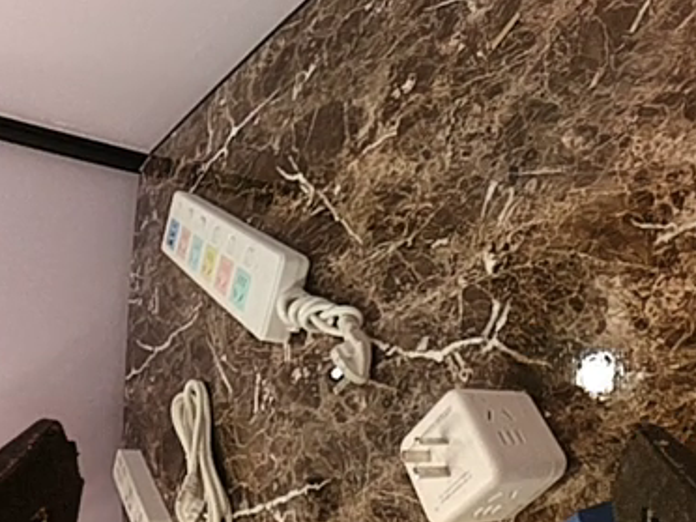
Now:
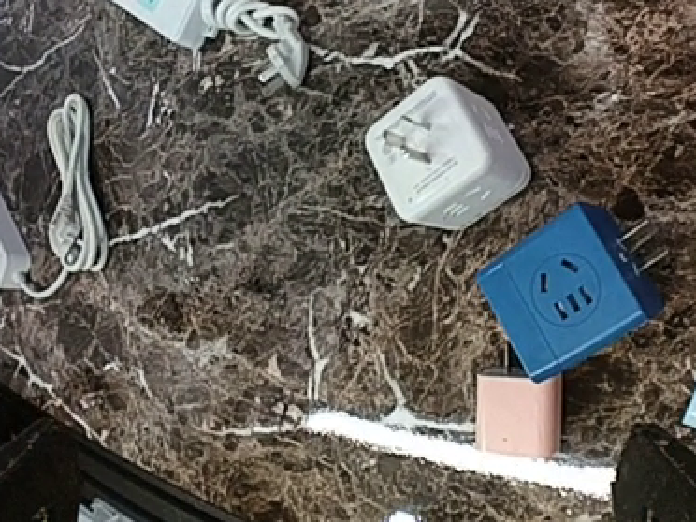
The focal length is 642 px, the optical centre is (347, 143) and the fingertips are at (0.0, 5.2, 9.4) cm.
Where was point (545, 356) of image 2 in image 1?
out of view
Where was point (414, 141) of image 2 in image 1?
[435, 456]
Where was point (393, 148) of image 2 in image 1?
[419, 463]
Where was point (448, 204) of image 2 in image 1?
[474, 509]
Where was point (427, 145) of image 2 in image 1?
[447, 458]
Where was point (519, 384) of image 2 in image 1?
out of view
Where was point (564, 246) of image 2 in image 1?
out of view
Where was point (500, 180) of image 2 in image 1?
[524, 481]
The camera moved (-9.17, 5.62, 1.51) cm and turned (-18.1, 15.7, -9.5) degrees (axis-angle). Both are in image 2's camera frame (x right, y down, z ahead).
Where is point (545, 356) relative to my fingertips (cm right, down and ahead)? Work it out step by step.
In image 1: out of view, so can't triangulate
Depth by eye ≈ 25.5 cm
Right of the camera ≈ 8.5 cm
Down from the camera ≈ 9.1 cm
Offset = (right, down, depth) - fingertips = (8.5, 9.1, 25.5) - (0.0, 5.2, 9.4) = (8.5, 3.9, 16.1) cm
Would the fingertips close on that exact spot? no
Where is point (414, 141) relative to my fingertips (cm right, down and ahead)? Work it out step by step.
In image 1: (435, 456)
Lens distortion: significant, but it mostly cancels in the depth
Without the rotation = (435, 456) rotated by (18.1, -15.7, 9.5) degrees = (225, 229)
Parallax in x = 225 - 414 = -189 px
Pixels from centre = 225 - 347 = -122 px
Depth = (focal length * move right - pixels from centre * move ahead) / parallax = (642 * (-9.17) - (-122) * 1.51) / (-189) = (-5887.14 - (-184.22)) / (-189) = -5702.92 / (-189) = 30.2 cm
Right of the camera = (x - centre x) * depth / focal length = (414 - 347) * 30.2 / 642 = 3.2 cm
Down from the camera = (y - centre y) * depth / focal length = (141 - 143) * 30.2 / 642 = -0.1 cm
Offset = (right, down, depth) - fingertips = (3.2, -0.1, 30.2) - (0.0, 5.2, 9.4) = (3.2, -5.3, 20.8) cm
Would the fingertips close on that exact spot? no
